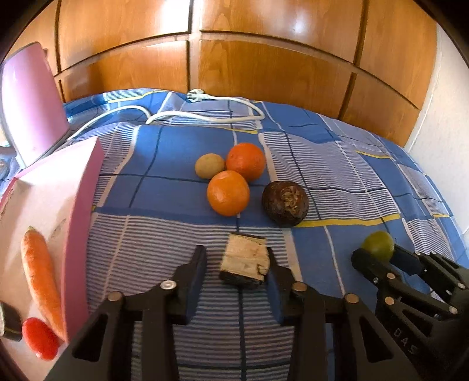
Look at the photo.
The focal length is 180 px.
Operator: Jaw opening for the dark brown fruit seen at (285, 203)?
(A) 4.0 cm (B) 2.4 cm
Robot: A
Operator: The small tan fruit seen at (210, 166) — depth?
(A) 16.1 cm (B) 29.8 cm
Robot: A
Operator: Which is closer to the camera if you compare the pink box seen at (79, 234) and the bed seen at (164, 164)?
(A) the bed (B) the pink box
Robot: B
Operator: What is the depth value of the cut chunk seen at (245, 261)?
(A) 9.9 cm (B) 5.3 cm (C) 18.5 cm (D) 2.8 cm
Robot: A
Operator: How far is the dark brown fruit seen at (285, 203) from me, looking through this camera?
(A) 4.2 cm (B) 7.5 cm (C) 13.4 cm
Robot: C
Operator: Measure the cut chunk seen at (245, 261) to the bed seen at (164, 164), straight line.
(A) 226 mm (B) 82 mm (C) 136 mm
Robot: C
